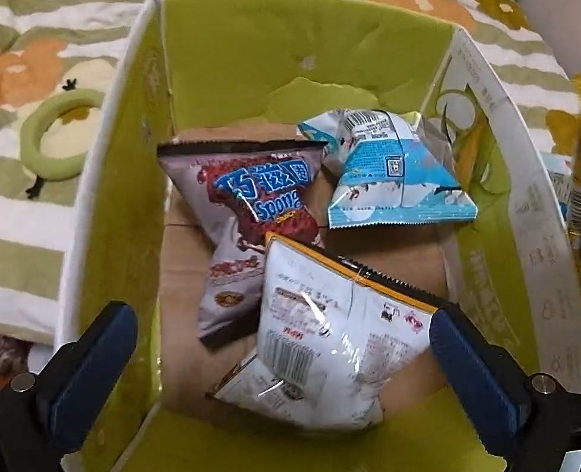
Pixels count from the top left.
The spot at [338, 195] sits 223 millimeters from the camera.
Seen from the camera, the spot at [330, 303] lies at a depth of 167 millimeters.
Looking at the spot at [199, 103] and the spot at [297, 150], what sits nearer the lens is the spot at [297, 150].
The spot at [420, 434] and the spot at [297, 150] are 194 millimeters apart.
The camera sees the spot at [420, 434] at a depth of 190 millimeters.
